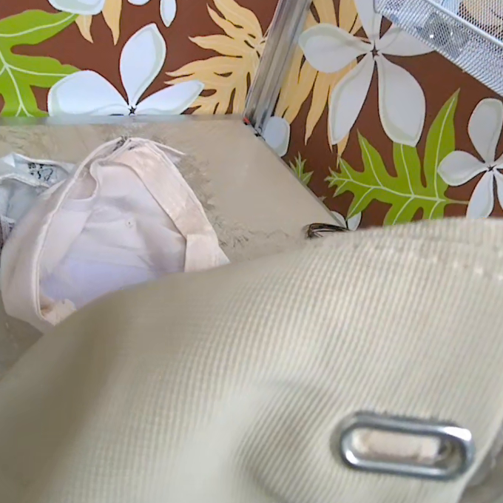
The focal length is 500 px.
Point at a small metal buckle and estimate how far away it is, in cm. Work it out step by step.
Location: (366, 431)
Endpoints: (336, 437), (473, 456)
Span in the image = √((473 − 336)² + (456 − 437)²) = 138 px
True span ≈ 2.4 cm
Depth = focal length × true span ÷ span in the image = 500 × 2.4 ÷ 138 = 8.7 cm
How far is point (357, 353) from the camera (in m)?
0.081
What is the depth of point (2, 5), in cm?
51.6
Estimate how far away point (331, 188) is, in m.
0.822
